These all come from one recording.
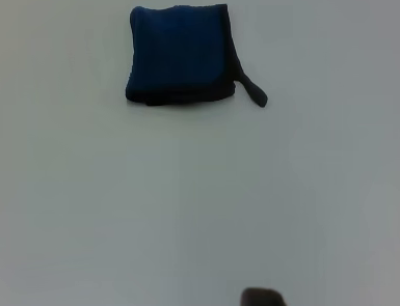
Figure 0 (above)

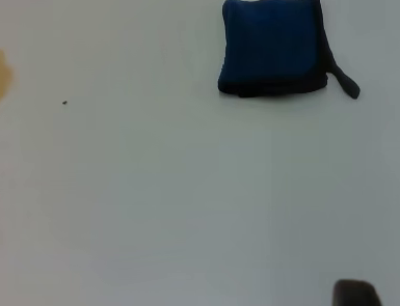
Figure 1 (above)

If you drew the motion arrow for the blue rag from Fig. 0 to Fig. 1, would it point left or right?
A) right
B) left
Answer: A) right
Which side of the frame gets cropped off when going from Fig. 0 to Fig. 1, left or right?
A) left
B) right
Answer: B) right
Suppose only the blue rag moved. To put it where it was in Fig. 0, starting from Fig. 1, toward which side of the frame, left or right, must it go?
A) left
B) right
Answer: A) left
